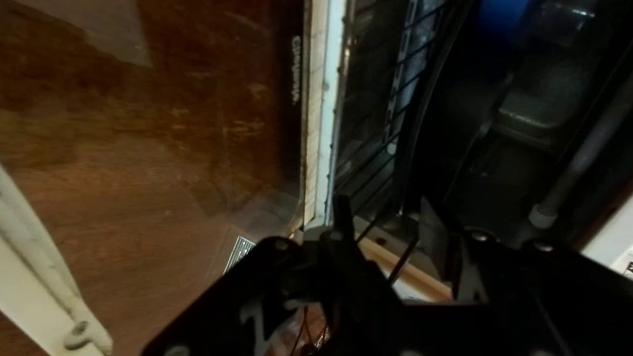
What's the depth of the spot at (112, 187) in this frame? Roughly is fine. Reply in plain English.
Estimated at 17 centimeters.
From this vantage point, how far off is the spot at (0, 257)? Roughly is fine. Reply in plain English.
Somewhere near 11 centimeters.
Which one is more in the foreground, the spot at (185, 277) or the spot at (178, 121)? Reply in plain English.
It's the spot at (178, 121).
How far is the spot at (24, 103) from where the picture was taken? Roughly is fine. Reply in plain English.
It's 13 centimeters away.
